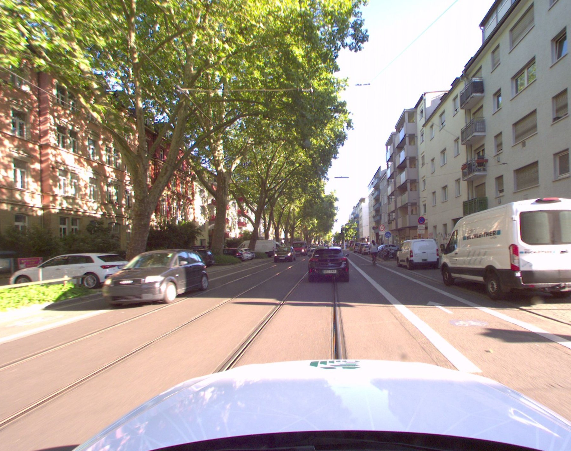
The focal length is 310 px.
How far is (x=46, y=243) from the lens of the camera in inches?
859

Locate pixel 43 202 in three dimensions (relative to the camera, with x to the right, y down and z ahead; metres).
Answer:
(-17.39, -1.53, 25.87)

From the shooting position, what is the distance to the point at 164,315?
7402 mm

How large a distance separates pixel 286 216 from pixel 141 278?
219 ft

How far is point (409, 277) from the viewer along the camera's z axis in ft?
42.7

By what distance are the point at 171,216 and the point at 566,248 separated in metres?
43.3

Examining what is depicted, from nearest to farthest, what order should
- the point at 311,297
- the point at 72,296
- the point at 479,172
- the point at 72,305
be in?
the point at 311,297 < the point at 72,305 < the point at 72,296 < the point at 479,172

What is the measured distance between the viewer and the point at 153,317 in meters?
7.35

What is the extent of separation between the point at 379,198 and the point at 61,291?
226 feet

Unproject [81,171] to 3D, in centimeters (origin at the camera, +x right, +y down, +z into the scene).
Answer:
(-1659, -430, 2899)

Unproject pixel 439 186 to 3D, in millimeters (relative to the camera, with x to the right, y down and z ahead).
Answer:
(15033, -3699, 28190)

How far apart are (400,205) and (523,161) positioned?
79.8 ft

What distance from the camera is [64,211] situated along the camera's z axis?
88.4 feet

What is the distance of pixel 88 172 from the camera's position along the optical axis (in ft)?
97.1

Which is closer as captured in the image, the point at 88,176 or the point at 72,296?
the point at 72,296

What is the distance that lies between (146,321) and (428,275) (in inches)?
453

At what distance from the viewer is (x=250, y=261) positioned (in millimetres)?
33427

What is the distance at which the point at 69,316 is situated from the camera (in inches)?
329

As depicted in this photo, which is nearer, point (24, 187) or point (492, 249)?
point (492, 249)

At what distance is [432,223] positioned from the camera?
30377mm

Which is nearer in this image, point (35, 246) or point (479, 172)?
point (479, 172)

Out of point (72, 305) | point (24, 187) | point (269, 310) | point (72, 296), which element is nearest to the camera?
point (269, 310)

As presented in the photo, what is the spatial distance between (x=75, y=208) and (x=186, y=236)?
43.9 ft
